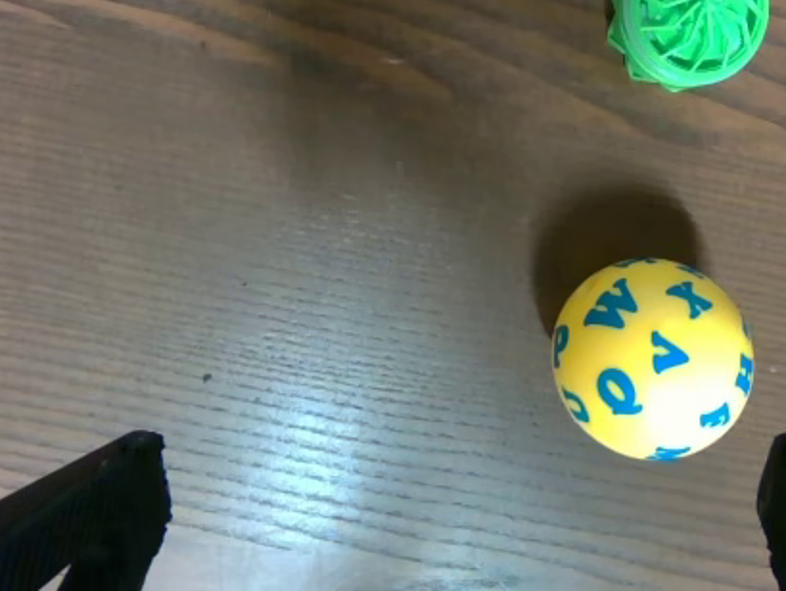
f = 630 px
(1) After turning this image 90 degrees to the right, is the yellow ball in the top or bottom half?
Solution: bottom
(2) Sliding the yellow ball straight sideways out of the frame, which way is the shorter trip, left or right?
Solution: right
